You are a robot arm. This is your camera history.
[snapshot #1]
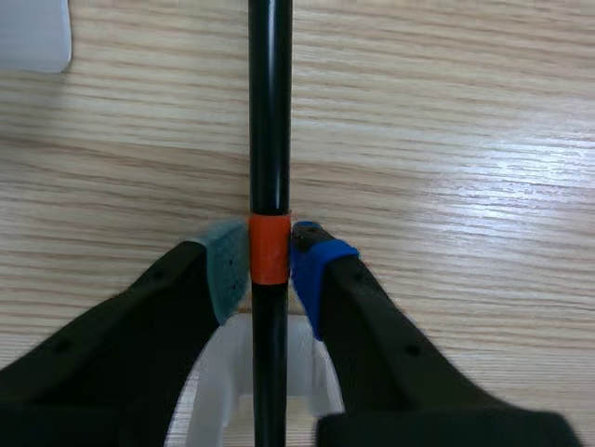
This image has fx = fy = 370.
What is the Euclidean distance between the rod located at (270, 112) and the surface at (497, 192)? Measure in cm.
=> About 9.8 cm
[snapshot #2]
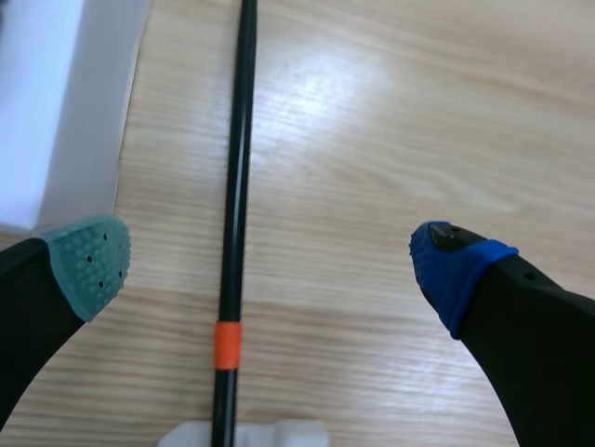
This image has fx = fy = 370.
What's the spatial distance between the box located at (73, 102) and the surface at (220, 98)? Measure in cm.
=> About 9.8 cm
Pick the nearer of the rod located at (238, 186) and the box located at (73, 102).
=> The box
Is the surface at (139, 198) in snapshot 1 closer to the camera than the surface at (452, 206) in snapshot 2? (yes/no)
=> Yes
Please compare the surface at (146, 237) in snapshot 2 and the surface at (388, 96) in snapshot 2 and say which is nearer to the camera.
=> The surface at (146, 237) in snapshot 2
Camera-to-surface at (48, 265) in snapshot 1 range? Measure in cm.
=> About 13.7 cm
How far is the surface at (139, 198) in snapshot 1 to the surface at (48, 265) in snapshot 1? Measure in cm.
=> About 4.6 cm
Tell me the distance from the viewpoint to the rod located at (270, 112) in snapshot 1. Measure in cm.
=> About 10.4 cm
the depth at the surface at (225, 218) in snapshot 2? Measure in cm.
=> About 19.9 cm
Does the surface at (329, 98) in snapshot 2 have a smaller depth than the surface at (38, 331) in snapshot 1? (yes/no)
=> No
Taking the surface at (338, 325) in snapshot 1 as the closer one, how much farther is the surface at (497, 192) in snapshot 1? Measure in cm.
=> About 5.9 cm
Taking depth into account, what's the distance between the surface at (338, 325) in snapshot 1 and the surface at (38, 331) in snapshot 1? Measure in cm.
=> About 13.5 cm
